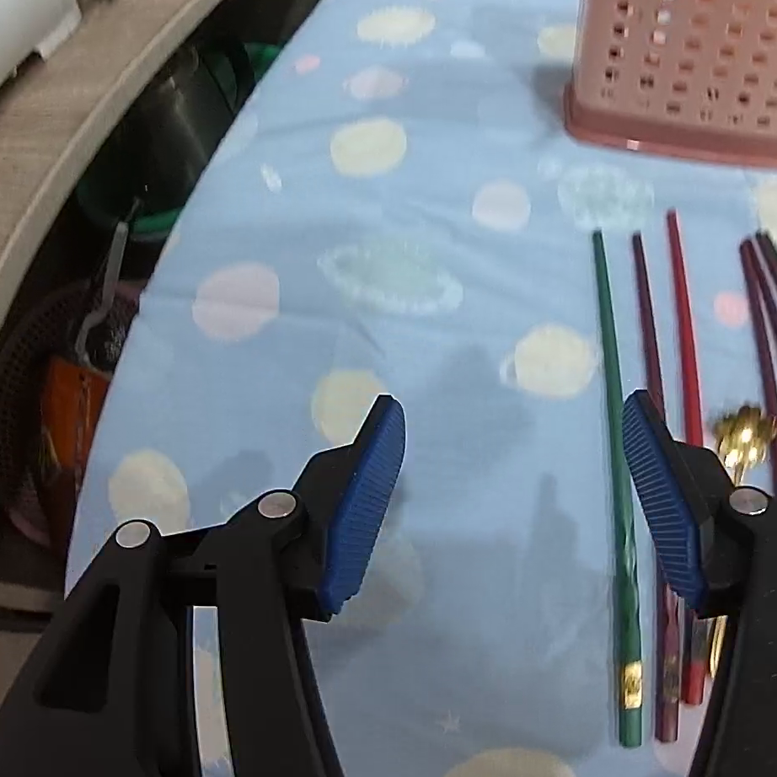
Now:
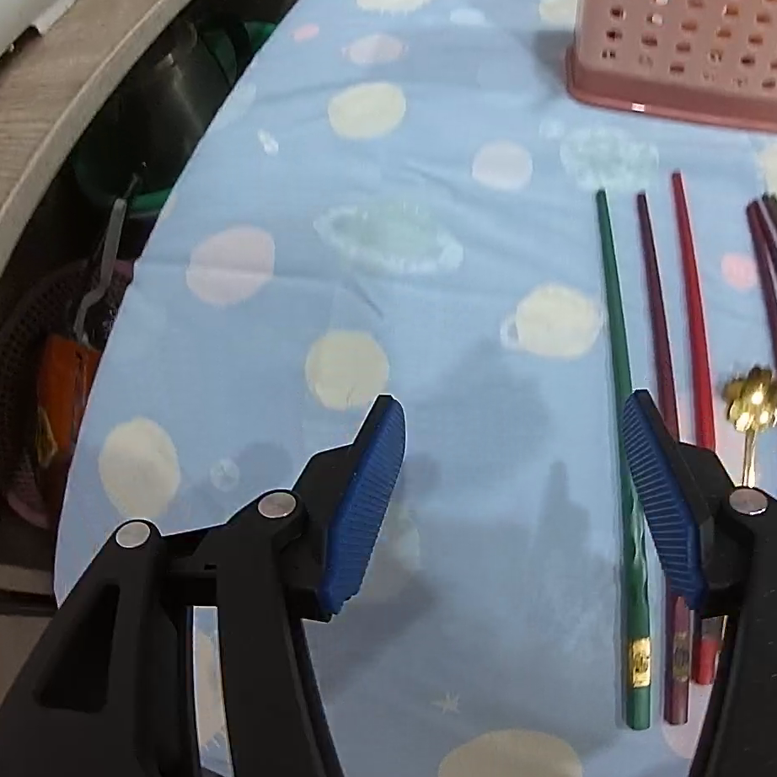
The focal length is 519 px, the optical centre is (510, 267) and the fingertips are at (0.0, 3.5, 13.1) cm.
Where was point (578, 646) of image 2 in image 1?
[572, 669]
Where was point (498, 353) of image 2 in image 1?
[496, 390]
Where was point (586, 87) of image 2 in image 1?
[584, 124]
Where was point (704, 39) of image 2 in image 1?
[700, 78]
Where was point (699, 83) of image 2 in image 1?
[696, 122]
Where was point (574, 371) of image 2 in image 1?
[569, 409]
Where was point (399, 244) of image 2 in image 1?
[401, 284]
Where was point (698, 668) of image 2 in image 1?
[687, 690]
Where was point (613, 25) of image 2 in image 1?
[611, 65]
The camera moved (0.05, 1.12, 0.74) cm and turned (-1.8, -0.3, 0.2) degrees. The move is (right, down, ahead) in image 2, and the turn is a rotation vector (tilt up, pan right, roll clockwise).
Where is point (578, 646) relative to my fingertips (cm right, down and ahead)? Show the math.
Same point in image 1: (572, 669)
Lens distortion: too large to triangulate
Estimated depth ≈ 14.8 cm
Right of the camera ≈ 2.4 cm
Down from the camera ≈ 13.6 cm
Offset = (right, down, depth) - fingertips = (2.4, 13.6, 14.8) - (0.0, 3.5, 13.1) = (2.4, 10.1, 1.7) cm
Between the fingers? no
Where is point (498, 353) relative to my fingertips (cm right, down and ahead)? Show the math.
Same point in image 1: (496, 390)
Lens distortion: too large to triangulate
Estimated depth ≈ 20.8 cm
Right of the camera = (x - centre x) × depth / focal length = (498 - 510) × 20.8 / 519 = -0.5 cm
Down from the camera = (y - centre y) × depth / focal length = (353 - 267) × 20.8 / 519 = 3.4 cm
Offset = (right, down, depth) - fingertips = (-0.5, 3.4, 20.8) - (0.0, 3.5, 13.1) = (-0.5, -0.1, 7.7) cm
Between the fingers? no
